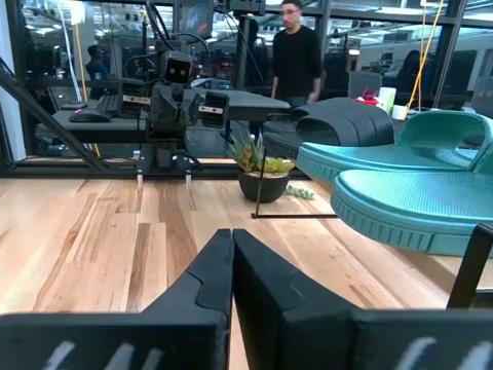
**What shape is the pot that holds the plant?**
The pot is round, like a bowl.

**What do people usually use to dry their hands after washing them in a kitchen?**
A dish towel or paper towel

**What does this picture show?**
It shows a wooden tabletop with footwear on a rack, a potted plant and a robot arm, with a dark gripper in the foreground.

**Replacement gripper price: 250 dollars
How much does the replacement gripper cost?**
The replacement gripper costs 250 dollars.

**How far left/right must the TCP travel to sit in line with the teal slides near (424, 176)?**
15.0 cm to the right

**Give the depth of the teal slides near (424, 176) relative to the camera.**
around 24.2 cm

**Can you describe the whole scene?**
A dark gripper reaches over a light wooden table that has a potted succulent and a rack holding teal and black footwear. Another robot arm stands at the far side of the table. Behind it, a person in a dark top stands near desks and large windows.

